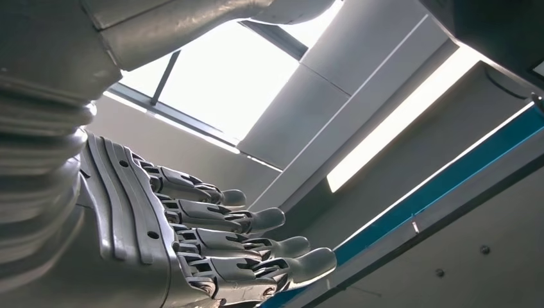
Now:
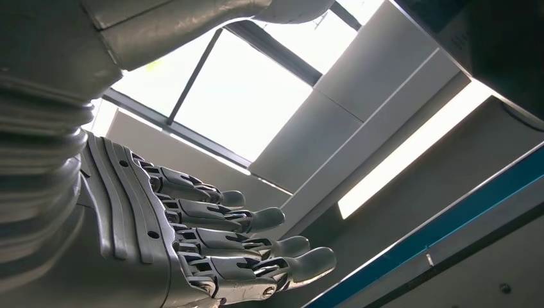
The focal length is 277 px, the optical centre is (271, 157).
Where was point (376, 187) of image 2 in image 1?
[364, 160]
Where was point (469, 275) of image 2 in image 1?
[452, 240]
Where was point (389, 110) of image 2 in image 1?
[375, 82]
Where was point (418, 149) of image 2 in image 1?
[404, 120]
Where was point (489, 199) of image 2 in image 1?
[471, 166]
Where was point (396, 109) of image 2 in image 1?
[383, 81]
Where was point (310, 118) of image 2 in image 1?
[297, 93]
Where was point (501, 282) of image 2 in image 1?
[481, 244]
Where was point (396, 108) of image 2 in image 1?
[382, 81]
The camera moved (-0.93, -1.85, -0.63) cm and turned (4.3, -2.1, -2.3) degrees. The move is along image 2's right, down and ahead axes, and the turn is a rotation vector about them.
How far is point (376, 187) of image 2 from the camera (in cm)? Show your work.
Match in image 1: (364, 160)
Lens distortion: small
With the camera's turn undone = (364, 160) rotated by (-4.3, 2.1, 2.3) degrees = (375, 185)
Shift in y = 185 − 187 = -2 px, too small to triangulate
Depth by eye ≈ 203.2 cm
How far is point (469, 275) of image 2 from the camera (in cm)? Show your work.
Match in image 1: (452, 240)
Lens distortion: small
With the camera's turn undone = (452, 240) rotated by (-4.3, 2.1, 2.3) degrees = (468, 274)
Shift in x = 468 − 469 = -1 px, too small to triangulate
Depth by eye ≈ 220.8 cm
